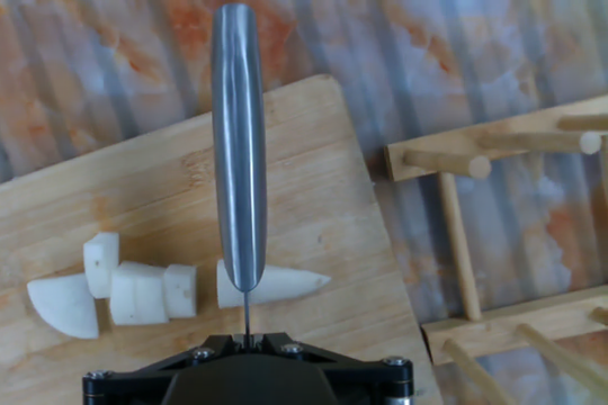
Query: How wide does the hand have to open to take the radish seen at (63,303) in centimetres? Answer in a sentence.
Result: Width-wise, the radish seen at (63,303) comes in at 3.1 cm.
Query: Find the distance between the radish seen at (63,303) and the camera. Give it in centimetres. Answer in a sentence.
Result: In this image, the depth of the radish seen at (63,303) is roughly 29.5 cm.
